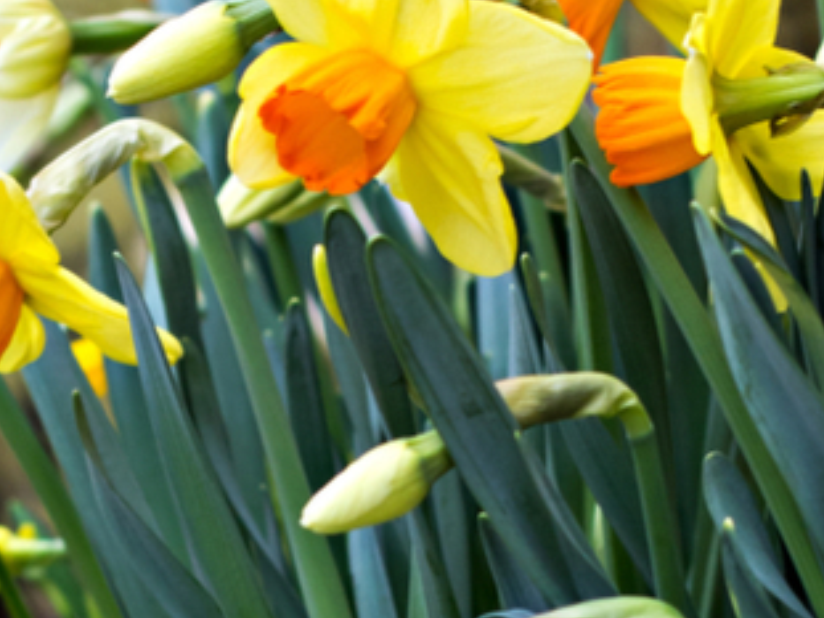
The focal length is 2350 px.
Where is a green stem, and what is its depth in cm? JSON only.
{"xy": [279, 457], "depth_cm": 56.2}
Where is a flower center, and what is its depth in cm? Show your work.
Pixel: (340, 120)
Edge pixels: (279, 160), (404, 75)
Apparent span = sqrt((404 - 279)^2 + (160 - 75)^2) = 151 px
Real span ≈ 3.2 cm
Distance = focal length * real span / apparent span = 2350 * 3.2 / 151 = 49.8 cm
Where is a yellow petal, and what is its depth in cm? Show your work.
Pixel: (504, 78)
Edge pixels: (414, 94), (592, 62)
Apparent span = sqrt((592 - 414)^2 + (94 - 62)^2) = 181 px
Real span ≈ 3.8 cm
Distance = focal length * real span / apparent span = 2350 * 3.8 / 181 = 49.3 cm
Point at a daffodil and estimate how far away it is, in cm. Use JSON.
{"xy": [396, 80], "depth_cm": 50.3}
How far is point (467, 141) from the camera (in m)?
0.507
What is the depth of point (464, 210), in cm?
50.8
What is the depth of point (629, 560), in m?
0.580
